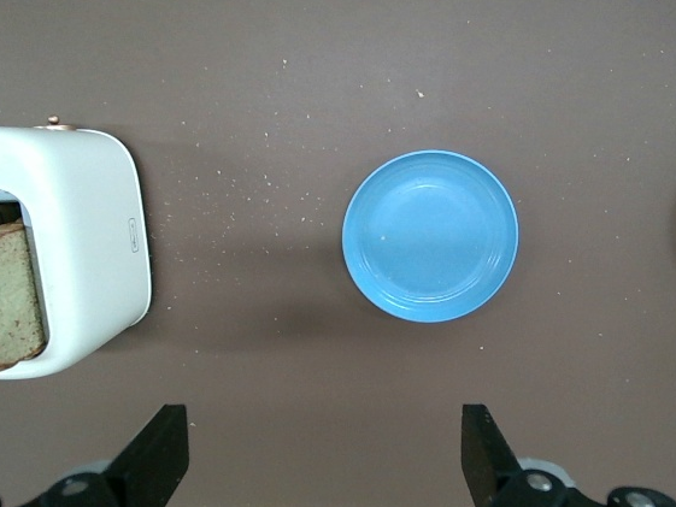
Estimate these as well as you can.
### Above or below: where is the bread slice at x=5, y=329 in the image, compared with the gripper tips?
Above.

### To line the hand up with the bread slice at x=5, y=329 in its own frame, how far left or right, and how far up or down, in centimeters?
Left 26.5 centimetres and down 2.6 centimetres.

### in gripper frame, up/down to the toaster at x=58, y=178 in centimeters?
Up 9.3 centimetres.

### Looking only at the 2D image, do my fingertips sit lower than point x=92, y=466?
No.

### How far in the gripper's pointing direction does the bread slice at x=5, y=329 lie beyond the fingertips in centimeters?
19.7 centimetres.

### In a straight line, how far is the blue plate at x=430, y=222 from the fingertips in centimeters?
39.8 centimetres.

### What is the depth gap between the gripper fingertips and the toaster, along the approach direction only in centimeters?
23.8 centimetres.

